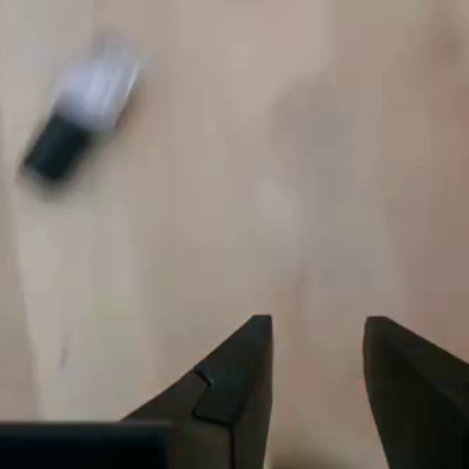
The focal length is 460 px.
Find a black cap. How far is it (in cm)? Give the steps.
Location: (56, 152)
Endpoints: (39, 179), (76, 122)
Apparent span = √((76 - 39)² + (179 - 122)²) = 68 px
Physical span ≈ 2.5 cm
Distance = focal length · physical span / apparent span = 460 · 2.5 / 68 = 16.9 cm
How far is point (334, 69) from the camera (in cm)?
16.9
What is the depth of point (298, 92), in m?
0.169
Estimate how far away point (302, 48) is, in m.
0.172
